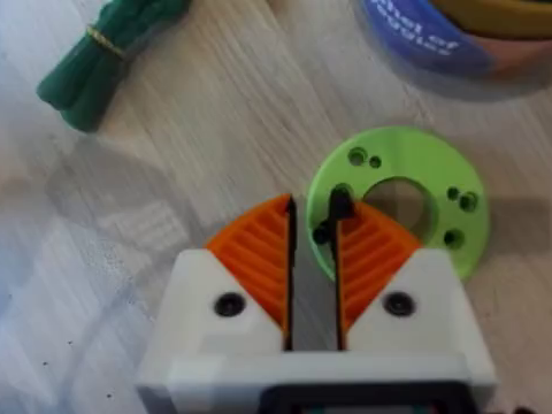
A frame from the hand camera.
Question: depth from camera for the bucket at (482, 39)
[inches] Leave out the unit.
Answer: 6.0

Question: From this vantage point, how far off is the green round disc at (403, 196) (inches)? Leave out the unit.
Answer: 8.2

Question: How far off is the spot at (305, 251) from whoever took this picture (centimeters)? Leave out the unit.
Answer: 22.4

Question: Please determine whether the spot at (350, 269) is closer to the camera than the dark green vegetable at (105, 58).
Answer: Yes.

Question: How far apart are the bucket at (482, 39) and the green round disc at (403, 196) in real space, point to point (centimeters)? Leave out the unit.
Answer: 8.2

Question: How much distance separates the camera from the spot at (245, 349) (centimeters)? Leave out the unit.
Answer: 12.1

